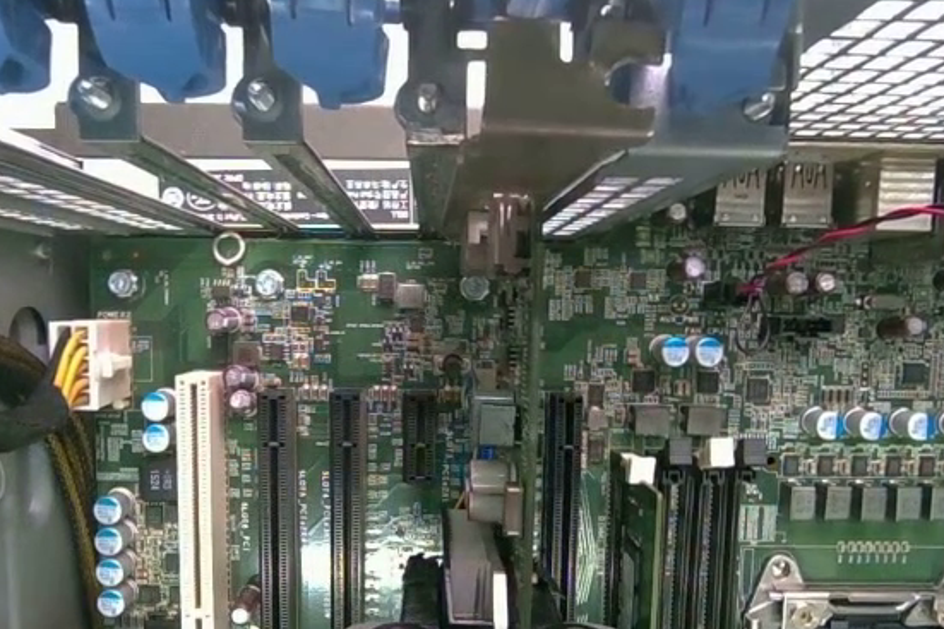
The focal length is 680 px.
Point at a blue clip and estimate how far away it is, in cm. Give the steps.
Location: (148, 19)
Opposite edges: (93, 33), (216, 10)
Size in pixels = sqrt((216 - 93)^2 + (33 - 10)^2) = 125 px
True size: about 1.3 cm
Depth = focal length * true size / size in pixels = 680 * 1.3 / 125 = 7.1 cm
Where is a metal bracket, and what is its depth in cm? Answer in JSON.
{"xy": [550, 113], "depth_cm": 8.0}
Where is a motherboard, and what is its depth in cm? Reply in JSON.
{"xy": [370, 317], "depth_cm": 19.4}
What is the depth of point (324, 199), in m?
0.136
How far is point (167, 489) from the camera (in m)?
0.193
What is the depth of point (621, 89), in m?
0.080
